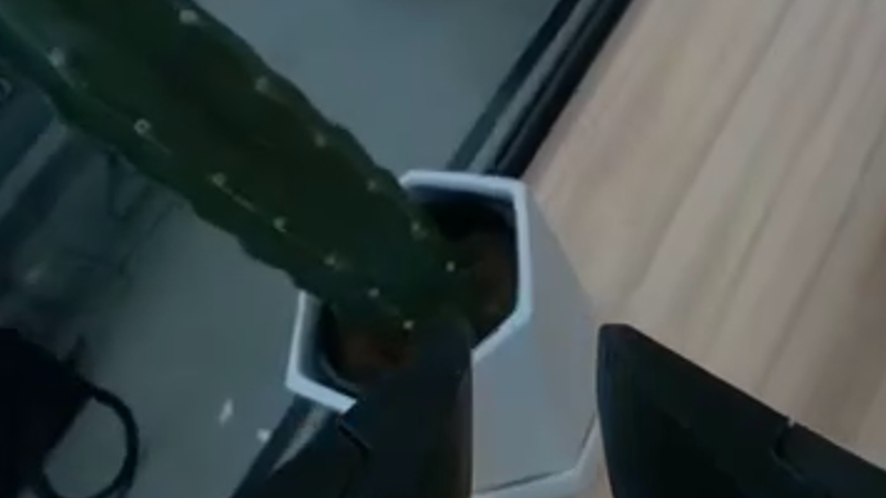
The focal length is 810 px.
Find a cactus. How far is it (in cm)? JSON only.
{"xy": [185, 100], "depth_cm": 26.1}
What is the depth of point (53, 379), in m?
2.21
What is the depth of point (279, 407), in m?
1.83
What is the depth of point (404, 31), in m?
2.52
